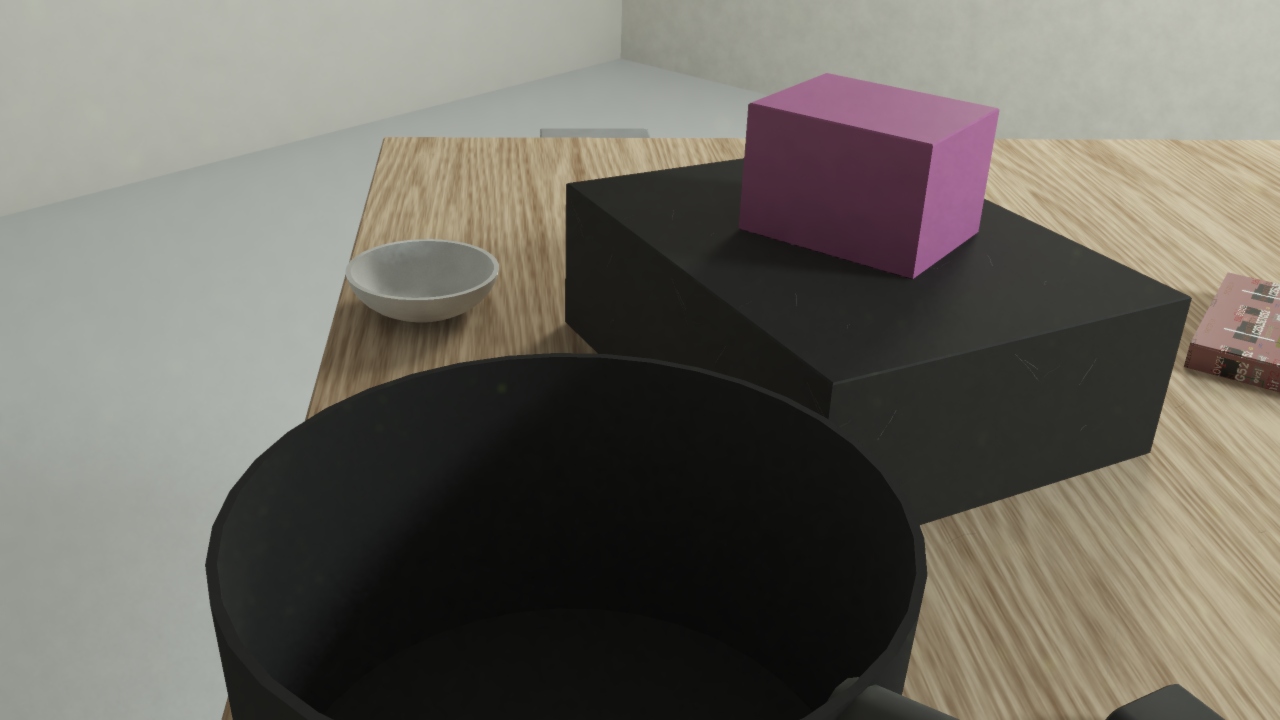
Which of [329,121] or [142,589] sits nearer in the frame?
[142,589]

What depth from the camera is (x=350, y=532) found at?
42.1 centimetres

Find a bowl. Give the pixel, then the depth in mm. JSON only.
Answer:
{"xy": [422, 278], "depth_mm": 755}

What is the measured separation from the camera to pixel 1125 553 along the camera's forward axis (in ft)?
1.765

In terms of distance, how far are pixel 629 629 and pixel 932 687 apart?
0.381 ft

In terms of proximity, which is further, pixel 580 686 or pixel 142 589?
pixel 142 589

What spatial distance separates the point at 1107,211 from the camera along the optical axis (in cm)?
92.0

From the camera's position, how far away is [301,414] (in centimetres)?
224.1

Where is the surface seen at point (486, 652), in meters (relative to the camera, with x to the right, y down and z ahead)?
(-0.058, 0.110, 0.462)

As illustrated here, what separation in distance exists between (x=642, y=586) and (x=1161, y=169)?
2.393ft

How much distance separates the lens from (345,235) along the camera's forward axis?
299.9 centimetres

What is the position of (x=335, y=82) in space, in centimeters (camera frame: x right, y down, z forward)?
(-91.0, -82.9, 366.5)

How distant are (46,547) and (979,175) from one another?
1695 millimetres

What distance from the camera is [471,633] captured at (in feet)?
1.545

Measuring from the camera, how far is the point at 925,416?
52.0 cm

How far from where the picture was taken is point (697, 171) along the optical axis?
70.5 centimetres

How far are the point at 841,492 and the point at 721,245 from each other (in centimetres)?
23.1

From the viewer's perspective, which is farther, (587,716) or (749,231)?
(749,231)
